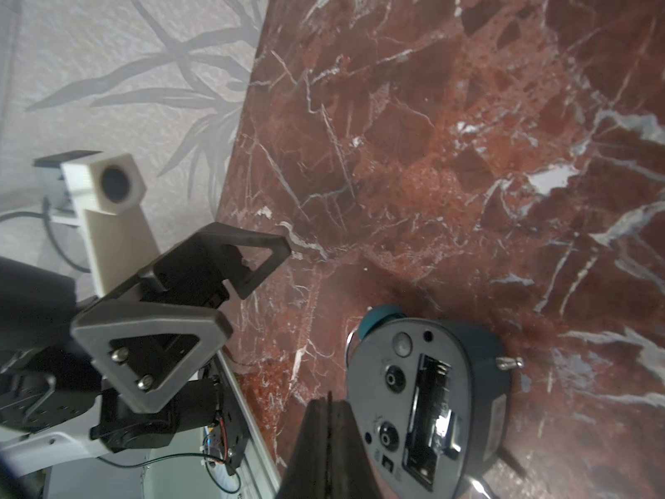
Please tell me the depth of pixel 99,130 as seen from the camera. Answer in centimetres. Around 49.6 cm
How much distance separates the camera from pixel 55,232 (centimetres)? Around 50.5 cm
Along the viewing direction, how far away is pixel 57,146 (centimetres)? Around 47.2 cm
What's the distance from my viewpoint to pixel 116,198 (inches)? Around 6.9 in
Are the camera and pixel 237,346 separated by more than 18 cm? Yes
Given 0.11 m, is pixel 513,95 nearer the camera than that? No
